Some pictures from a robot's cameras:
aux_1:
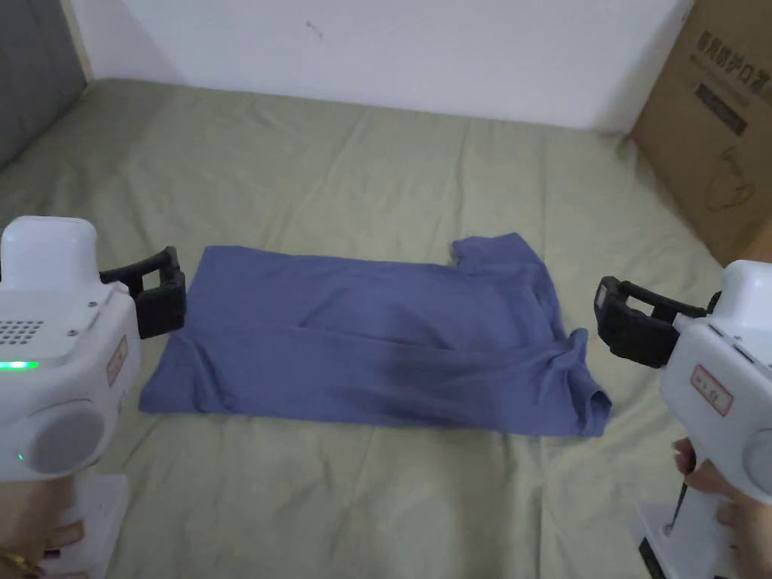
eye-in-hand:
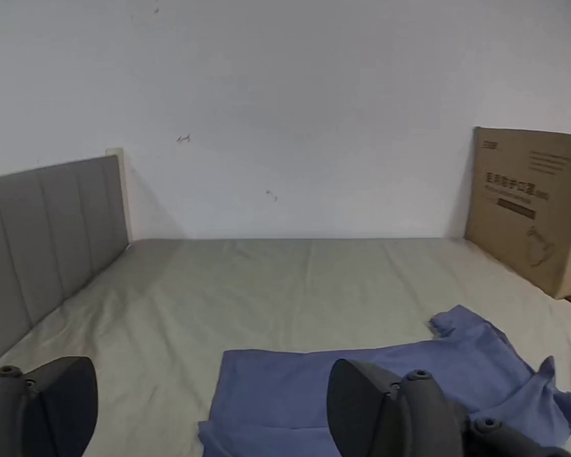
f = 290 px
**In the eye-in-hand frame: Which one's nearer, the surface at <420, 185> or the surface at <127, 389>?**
It looks like the surface at <127, 389> is nearer.

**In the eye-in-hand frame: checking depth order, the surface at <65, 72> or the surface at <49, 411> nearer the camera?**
The surface at <49, 411> sits closer.

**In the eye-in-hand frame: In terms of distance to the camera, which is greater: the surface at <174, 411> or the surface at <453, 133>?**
The surface at <453, 133> is the more distant one.

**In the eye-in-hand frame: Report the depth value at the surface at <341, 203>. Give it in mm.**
Its depth is about 1154 mm.

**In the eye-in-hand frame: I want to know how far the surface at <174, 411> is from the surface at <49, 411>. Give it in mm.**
Straight line: 379 mm.

